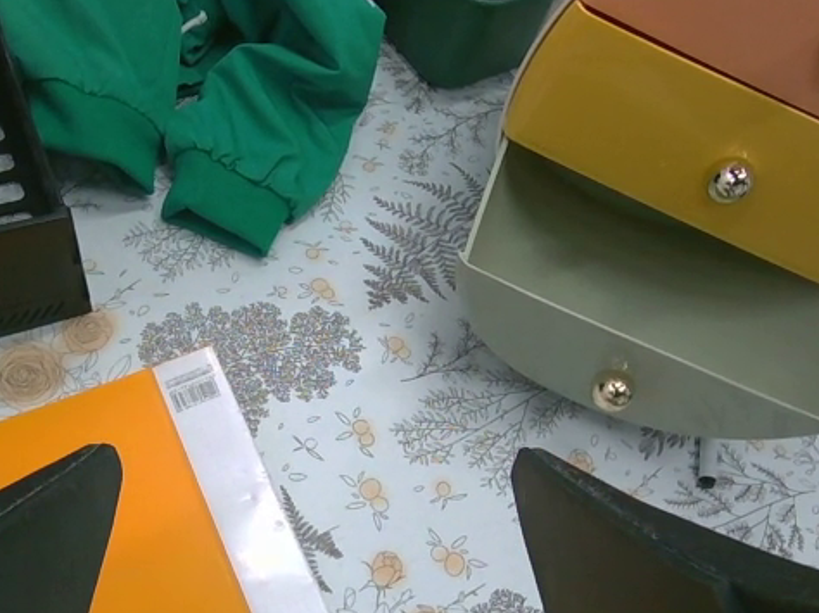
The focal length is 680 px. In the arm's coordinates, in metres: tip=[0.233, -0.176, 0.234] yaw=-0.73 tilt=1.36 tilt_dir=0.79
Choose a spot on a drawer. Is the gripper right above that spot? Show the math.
Drawer: pixel (617, 107)
Going straight down, the gripper lands at: (228, 605)
Gap right in the picture: about 0.166 m
Gap up in the picture: about 0.224 m
Picture right, in the arm's axes = (cos(yaw), sin(yaw)) = (cos(-0.73), sin(-0.73)) = (0.745, -0.667)
Picture up, in the arm's axes = (-sin(yaw), cos(yaw)) = (0.667, 0.745)
Move = gap right * picture right + gap up * picture up = 0.166 * (0.745, -0.667) + 0.224 * (0.667, 0.745) = (0.273, 0.056) m
New position = tip + move = (0.233, -0.176) + (0.273, 0.056) = (0.506, -0.120) m
Length of the move = sqrt(0.273^2 + 0.056^2) = 0.279 m
Lined up (within 0.02 m)? 0.279 >= 0.02, so no
